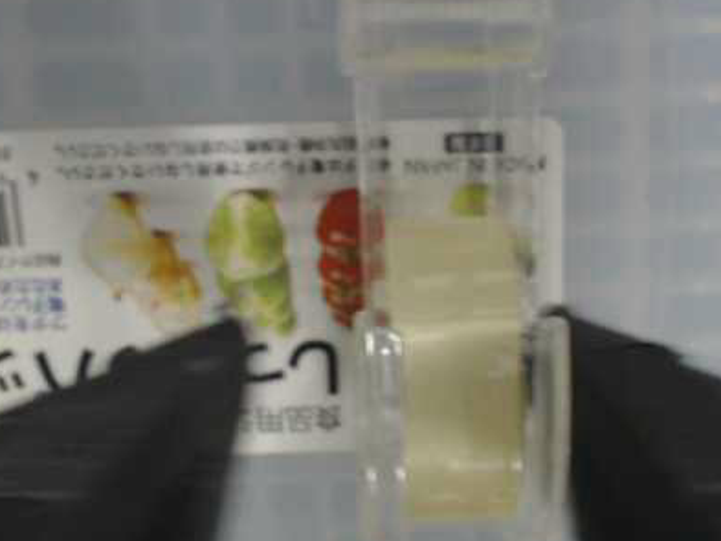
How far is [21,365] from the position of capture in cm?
18.6

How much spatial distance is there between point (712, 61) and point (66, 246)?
102mm

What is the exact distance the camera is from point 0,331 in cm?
18.4

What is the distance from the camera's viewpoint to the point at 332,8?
173 mm

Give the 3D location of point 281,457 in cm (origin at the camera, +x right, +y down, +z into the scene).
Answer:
(-1.3, 3.1, 19.2)

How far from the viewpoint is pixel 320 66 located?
17.4 centimetres

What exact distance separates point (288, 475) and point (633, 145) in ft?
0.25

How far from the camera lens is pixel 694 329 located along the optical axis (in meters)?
0.19

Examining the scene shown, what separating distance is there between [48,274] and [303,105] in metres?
0.05

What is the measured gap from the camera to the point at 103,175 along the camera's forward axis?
0.584ft

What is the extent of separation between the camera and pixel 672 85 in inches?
6.92

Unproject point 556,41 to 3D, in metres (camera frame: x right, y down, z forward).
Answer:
(0.030, -0.035, 0.177)

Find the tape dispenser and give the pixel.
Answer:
(454,389)

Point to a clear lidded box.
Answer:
[665, 77]

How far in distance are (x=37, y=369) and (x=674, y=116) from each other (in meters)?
0.11

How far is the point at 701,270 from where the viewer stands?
18.4cm
